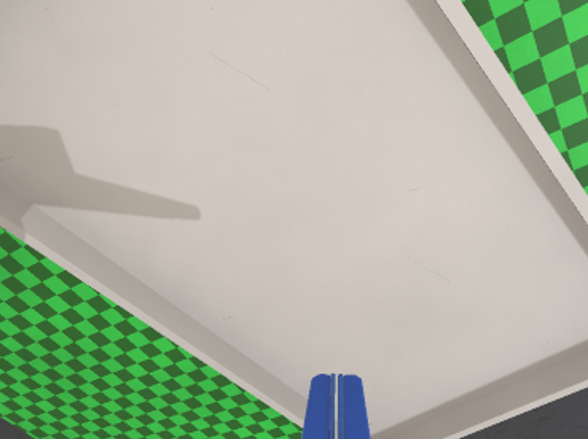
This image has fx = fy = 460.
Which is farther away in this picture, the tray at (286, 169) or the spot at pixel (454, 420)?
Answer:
The spot at pixel (454, 420)
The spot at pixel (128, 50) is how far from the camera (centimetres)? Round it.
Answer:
15cm
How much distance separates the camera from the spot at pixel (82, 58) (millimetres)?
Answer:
155mm
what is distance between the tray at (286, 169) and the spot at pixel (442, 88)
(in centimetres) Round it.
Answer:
6cm
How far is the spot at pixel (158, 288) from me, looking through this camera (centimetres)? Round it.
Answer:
21cm
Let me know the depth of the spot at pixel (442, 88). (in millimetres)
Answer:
143mm
